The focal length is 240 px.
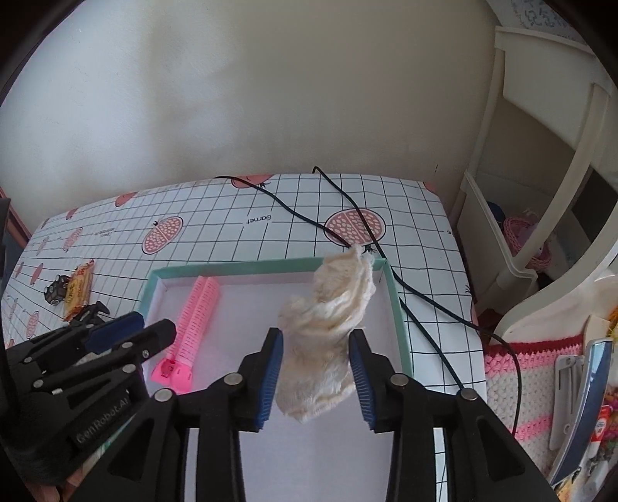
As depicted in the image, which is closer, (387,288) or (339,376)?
(339,376)

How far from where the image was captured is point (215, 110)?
30.8 centimetres

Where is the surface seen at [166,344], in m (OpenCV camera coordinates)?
(-0.097, 0.047, 0.129)

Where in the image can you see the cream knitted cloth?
(328, 332)

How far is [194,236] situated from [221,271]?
10.2cm

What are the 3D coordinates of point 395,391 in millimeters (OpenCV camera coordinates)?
(28, 41, 71)

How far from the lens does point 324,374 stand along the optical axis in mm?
117

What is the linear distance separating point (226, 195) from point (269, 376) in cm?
30.0

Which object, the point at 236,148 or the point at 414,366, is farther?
the point at 236,148

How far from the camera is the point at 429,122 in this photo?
288 mm

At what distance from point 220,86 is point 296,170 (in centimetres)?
20.9

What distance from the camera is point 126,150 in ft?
1.155

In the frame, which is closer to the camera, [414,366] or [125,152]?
[414,366]

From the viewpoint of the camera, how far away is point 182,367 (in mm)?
158

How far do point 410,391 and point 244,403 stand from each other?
0.056 meters

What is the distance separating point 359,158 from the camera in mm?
366

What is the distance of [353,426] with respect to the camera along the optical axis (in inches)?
5.82

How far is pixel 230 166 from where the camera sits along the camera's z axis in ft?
1.316
